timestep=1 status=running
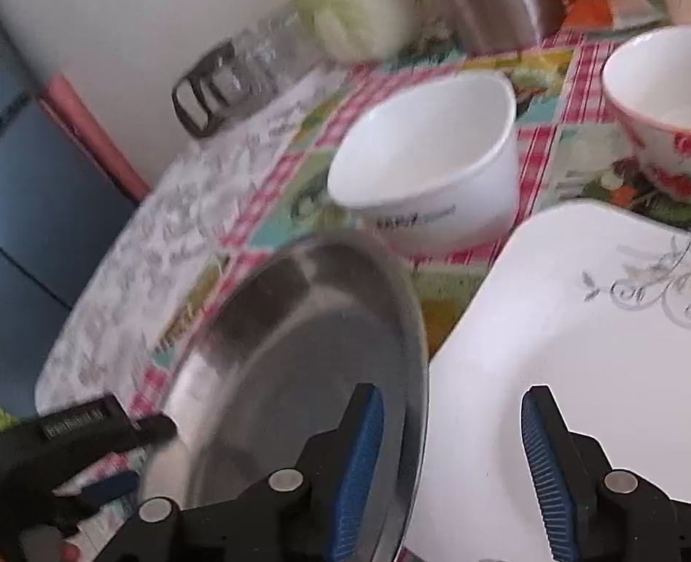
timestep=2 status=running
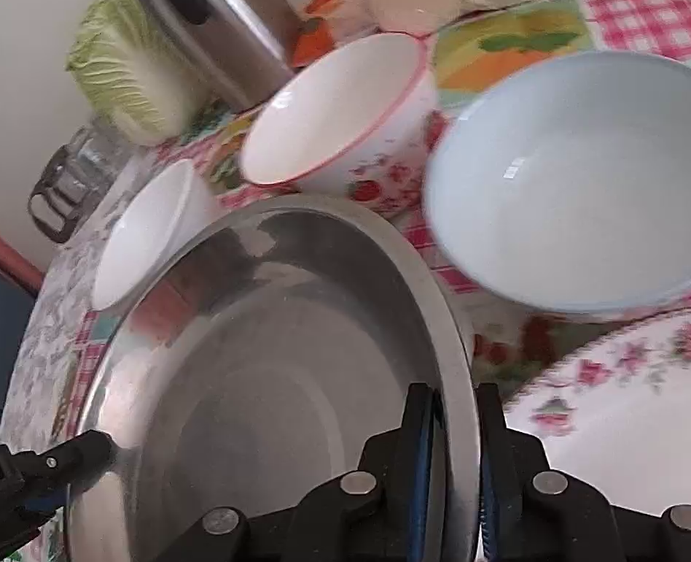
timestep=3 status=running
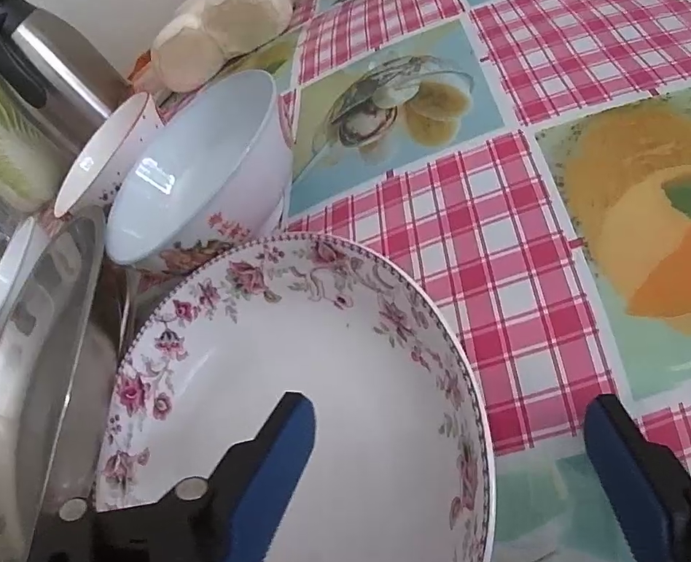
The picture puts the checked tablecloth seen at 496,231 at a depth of 15.4 cm.
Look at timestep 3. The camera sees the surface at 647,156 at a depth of 13.3 cm.
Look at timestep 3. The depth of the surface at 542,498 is 10.6 cm.
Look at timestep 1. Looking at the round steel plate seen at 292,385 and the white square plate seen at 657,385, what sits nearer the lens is the white square plate.
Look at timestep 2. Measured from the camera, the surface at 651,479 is 10.4 cm away.
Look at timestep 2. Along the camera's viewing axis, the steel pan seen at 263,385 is 18.9 cm out.
